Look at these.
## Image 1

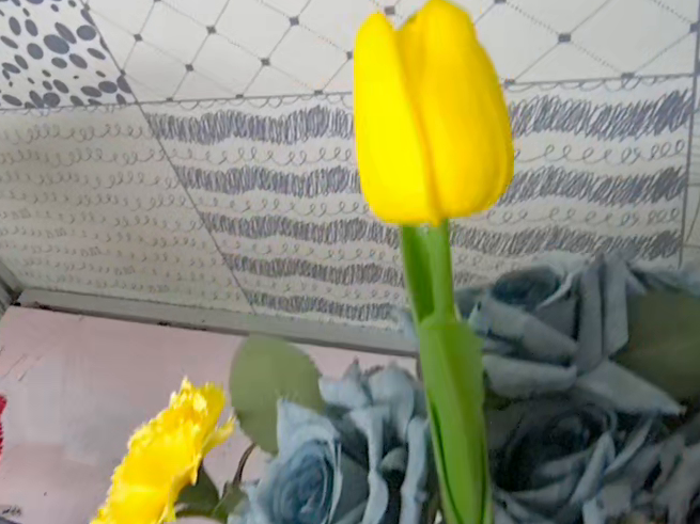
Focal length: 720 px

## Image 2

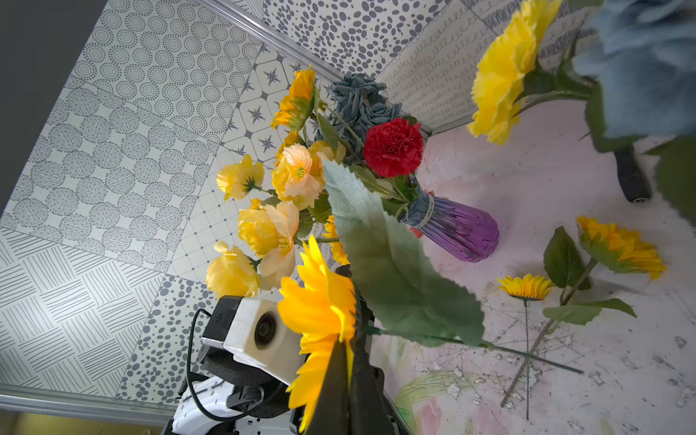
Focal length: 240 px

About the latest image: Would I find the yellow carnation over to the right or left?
right

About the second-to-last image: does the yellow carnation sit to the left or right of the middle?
left

